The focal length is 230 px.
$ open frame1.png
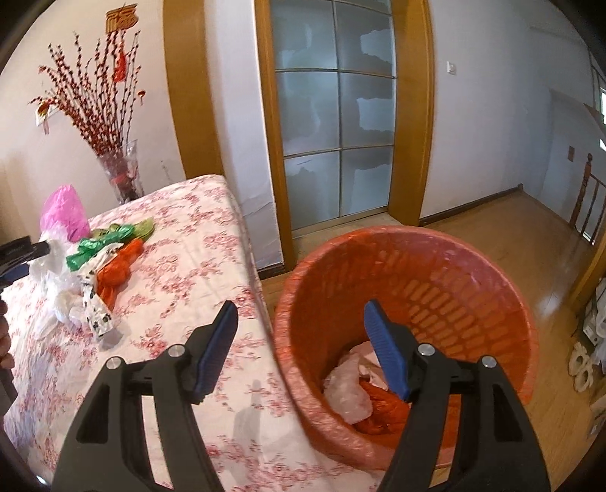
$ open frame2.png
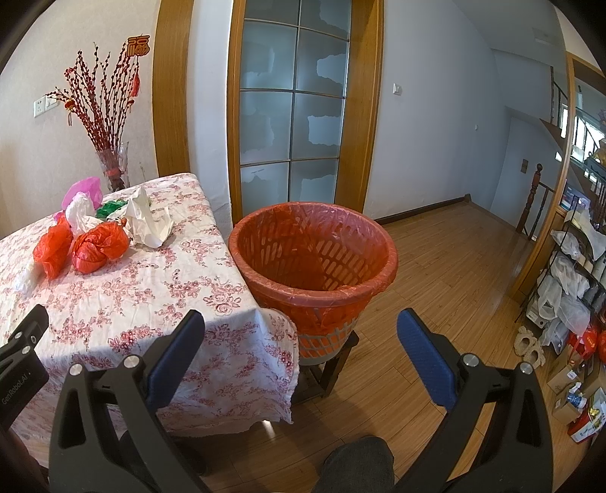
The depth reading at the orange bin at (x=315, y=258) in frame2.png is 55.7cm.
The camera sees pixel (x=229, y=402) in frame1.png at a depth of 12.7cm.
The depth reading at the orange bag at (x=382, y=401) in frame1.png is 27.2cm.
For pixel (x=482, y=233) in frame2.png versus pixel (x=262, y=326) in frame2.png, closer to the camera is pixel (x=262, y=326) in frame2.png.
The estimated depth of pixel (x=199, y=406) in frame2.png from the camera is 30.6cm.
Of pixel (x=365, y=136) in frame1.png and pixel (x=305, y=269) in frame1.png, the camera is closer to pixel (x=305, y=269) in frame1.png.
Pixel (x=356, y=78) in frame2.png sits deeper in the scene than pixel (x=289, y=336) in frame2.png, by 108.2cm.
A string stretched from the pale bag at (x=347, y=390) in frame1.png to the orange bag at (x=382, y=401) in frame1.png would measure 6.3cm.
